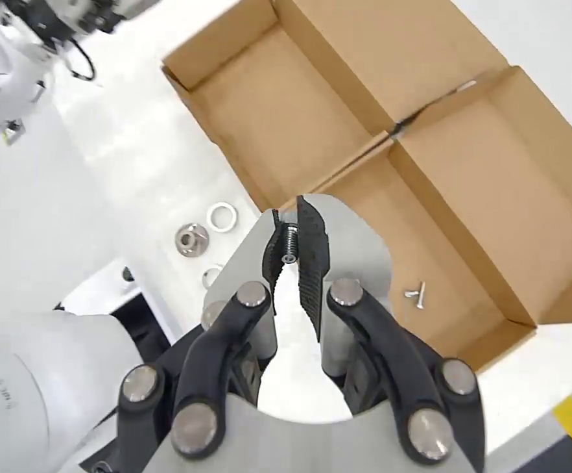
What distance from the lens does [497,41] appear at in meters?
1.095

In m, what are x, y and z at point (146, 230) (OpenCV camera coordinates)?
(-0.242, -0.010, 0.556)

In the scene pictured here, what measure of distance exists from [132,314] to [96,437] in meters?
0.496

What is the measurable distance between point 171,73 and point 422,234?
47.9cm

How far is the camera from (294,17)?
48.6 cm

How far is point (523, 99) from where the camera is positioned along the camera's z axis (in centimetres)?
44.3

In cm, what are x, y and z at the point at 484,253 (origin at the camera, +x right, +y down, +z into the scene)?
(26.1, 2.4, 39.3)

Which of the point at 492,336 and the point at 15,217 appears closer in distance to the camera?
the point at 492,336

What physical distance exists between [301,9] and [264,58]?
0.347 ft

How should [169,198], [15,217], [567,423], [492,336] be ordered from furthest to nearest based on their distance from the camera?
1. [15,217]
2. [567,423]
3. [169,198]
4. [492,336]

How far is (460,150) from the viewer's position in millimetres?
432

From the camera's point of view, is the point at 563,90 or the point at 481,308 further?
the point at 563,90

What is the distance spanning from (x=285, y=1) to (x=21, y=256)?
1.560m

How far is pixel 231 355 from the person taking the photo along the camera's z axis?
0.077 meters

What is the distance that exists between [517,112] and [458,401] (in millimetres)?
564

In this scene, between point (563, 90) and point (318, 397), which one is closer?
point (318, 397)

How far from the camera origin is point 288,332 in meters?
0.504

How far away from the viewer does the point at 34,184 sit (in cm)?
141.5

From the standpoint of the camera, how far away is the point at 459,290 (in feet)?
1.484

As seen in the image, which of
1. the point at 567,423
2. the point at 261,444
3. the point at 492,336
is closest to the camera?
the point at 261,444

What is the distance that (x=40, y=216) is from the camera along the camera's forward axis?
1.402m

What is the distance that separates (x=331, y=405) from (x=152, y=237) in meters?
0.399

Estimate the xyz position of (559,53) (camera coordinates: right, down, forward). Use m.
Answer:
(1.069, -0.718, 1.038)
